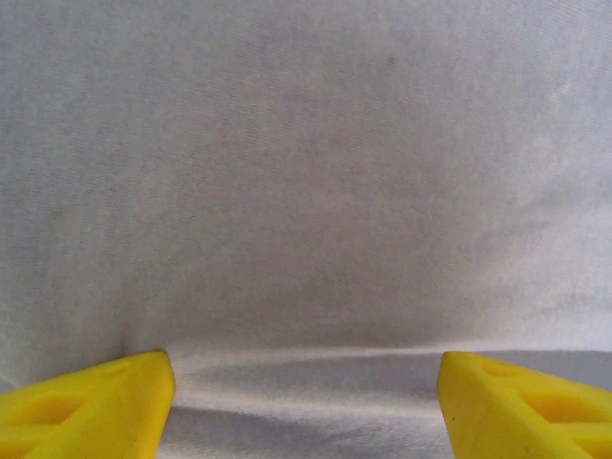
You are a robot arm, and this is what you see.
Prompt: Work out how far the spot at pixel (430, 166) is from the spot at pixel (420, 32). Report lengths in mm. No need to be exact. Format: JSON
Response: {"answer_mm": 29}

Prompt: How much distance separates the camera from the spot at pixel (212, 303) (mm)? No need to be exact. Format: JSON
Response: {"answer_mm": 88}

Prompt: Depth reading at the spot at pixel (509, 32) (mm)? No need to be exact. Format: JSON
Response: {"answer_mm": 80}

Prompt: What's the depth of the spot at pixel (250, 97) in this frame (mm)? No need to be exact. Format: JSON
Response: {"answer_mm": 76}

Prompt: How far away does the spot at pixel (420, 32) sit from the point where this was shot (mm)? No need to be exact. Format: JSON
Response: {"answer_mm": 78}

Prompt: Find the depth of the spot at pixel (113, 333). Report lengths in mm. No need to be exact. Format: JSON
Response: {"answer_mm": 86}

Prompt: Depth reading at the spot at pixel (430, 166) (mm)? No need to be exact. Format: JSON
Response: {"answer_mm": 86}

